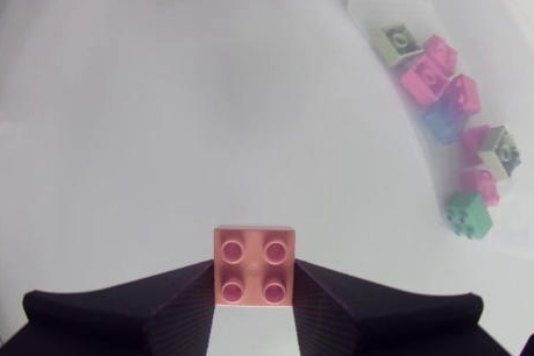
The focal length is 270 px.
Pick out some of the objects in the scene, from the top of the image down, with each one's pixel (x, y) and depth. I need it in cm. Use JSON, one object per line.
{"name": "blue toy brick", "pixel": [451, 130], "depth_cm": 16.4}
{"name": "green toy brick", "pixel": [468, 214], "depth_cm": 14.6}

